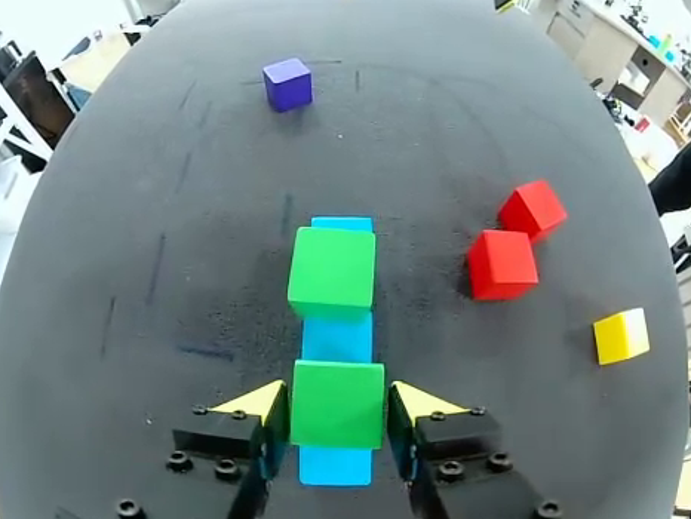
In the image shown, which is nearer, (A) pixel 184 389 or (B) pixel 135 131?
(A) pixel 184 389

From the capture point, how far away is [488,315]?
0.168 m

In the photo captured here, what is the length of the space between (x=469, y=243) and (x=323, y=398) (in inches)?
5.39

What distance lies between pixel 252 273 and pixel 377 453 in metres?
0.121

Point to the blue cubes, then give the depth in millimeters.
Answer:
(337, 341), 132 millimeters

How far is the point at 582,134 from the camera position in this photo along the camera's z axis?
0.245 meters

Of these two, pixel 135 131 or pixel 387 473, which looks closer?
pixel 387 473

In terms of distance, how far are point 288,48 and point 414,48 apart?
0.450ft

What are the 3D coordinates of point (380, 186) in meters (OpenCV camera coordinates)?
(0.023, -0.048, 0.201)

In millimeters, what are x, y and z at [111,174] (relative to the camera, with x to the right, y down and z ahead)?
(-199, -75, 206)

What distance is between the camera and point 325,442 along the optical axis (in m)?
0.089

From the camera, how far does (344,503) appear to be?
4.92 inches

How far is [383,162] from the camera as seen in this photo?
0.210 meters

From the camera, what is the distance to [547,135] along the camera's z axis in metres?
0.236

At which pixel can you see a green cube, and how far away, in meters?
[340,408], 0.092 meters

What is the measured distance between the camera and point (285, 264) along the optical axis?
0.177m

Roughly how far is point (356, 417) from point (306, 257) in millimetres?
59

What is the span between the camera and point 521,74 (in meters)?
0.278

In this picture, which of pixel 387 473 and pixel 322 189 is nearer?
pixel 387 473
